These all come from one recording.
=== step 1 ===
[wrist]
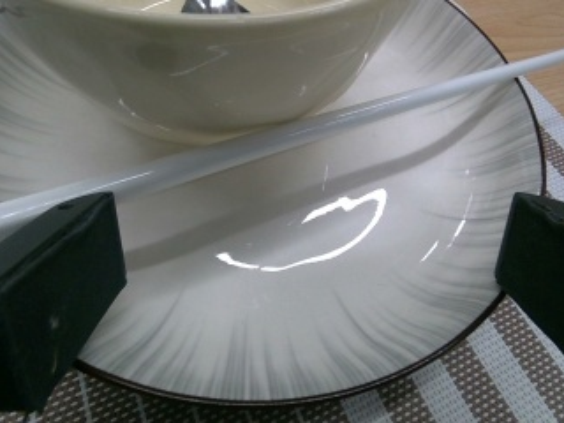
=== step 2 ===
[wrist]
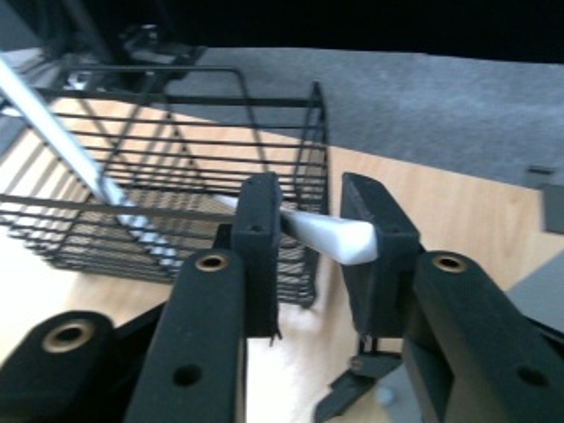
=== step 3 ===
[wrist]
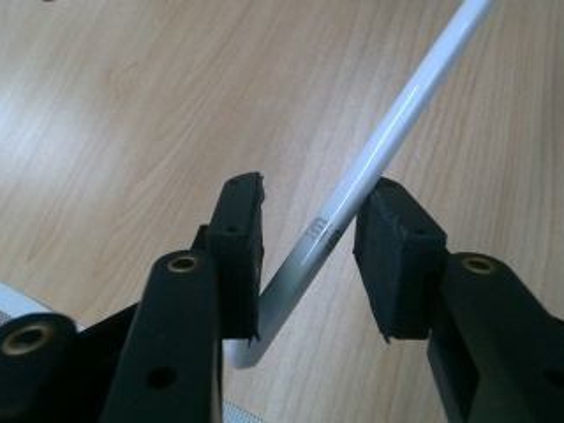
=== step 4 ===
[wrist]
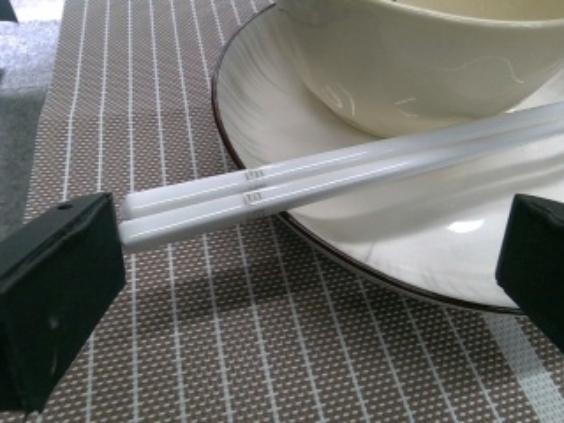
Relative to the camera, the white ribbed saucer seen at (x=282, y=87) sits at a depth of 176 millimeters.
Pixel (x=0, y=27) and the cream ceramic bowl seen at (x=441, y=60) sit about 1603 millimeters from each other.
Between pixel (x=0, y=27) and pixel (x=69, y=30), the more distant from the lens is pixel (x=0, y=27).
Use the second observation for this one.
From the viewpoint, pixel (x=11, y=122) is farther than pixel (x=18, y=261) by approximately 1143 millimeters.
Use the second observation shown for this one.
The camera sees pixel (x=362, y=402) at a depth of 236 millimeters.
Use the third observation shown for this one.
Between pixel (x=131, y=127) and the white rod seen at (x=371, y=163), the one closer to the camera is the white rod seen at (x=371, y=163).
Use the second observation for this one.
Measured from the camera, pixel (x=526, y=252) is 272 millimeters away.
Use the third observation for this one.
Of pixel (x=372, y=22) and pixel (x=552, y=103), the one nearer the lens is pixel (x=552, y=103).
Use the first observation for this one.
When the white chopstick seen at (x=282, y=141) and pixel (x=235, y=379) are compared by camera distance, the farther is the white chopstick seen at (x=282, y=141).
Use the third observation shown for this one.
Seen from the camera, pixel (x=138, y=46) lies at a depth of 285 millimeters.
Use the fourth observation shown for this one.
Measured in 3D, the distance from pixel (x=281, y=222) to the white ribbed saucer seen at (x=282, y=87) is 69 millimeters.
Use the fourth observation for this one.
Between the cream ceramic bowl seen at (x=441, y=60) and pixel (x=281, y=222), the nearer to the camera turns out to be the cream ceramic bowl seen at (x=441, y=60).
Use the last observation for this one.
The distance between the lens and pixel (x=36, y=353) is 59 millimeters.
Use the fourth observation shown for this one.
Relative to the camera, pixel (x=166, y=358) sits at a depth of 114 millimeters.
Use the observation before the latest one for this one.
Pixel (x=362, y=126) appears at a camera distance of 213 millimeters.
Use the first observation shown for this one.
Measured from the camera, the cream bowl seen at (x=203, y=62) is 72 millimeters away.
